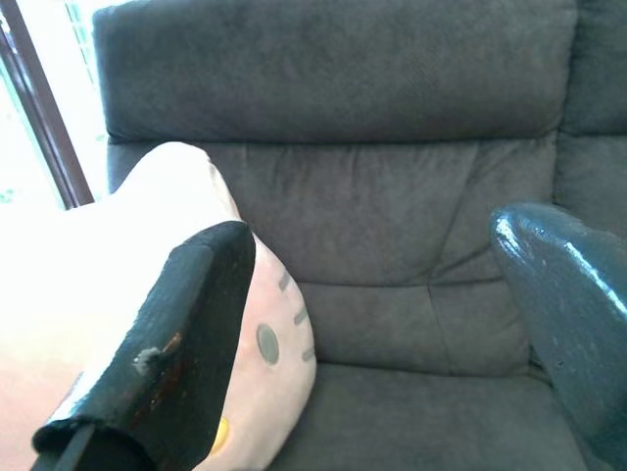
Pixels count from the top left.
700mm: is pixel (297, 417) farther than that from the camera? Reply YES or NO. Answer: NO
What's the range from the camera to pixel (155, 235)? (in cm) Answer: 38.2cm
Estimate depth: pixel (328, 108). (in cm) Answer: 52.6cm
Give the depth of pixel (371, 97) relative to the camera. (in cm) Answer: 50.9cm
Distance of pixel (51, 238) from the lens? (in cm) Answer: 33.0cm
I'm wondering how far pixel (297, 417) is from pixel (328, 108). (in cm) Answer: 38.0cm
